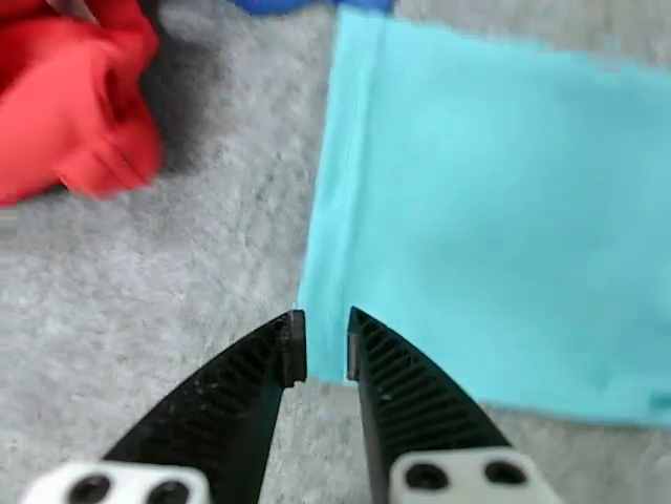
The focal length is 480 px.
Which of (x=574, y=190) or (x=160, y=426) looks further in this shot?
(x=574, y=190)

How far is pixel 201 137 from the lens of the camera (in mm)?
198

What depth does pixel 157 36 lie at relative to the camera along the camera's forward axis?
0.18 metres

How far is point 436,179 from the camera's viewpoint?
199mm

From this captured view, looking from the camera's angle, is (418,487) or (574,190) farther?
(574,190)

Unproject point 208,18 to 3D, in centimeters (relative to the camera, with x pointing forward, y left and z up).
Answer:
(19.2, 4.6, 9.2)

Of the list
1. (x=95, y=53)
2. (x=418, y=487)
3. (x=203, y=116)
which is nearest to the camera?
(x=418, y=487)

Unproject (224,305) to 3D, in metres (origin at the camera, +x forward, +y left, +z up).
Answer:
(0.207, 0.043, -0.025)

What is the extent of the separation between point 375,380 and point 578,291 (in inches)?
5.57

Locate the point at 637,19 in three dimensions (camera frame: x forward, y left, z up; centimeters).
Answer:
(19.9, -13.2, 9.6)

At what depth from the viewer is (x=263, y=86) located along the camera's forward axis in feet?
0.64

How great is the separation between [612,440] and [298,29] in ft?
0.73

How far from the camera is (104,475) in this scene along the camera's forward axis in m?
0.07

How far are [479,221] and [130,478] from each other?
0.17m

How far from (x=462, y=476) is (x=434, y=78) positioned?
164mm

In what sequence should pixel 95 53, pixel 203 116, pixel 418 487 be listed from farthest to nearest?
pixel 203 116
pixel 95 53
pixel 418 487

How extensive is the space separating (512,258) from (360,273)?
64mm

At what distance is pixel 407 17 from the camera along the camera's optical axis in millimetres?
200

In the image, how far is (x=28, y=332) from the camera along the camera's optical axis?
210 millimetres

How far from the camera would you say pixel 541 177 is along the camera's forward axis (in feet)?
0.65

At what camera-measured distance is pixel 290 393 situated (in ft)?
0.69

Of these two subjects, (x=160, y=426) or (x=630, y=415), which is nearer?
(x=160, y=426)
